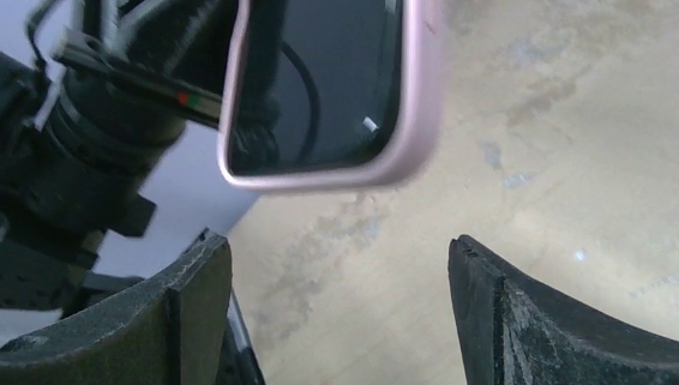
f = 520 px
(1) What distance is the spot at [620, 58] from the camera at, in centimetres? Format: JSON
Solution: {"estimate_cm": 36.7}
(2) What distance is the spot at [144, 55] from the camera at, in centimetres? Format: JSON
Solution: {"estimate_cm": 17.3}
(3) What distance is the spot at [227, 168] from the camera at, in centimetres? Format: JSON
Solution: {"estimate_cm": 14.9}
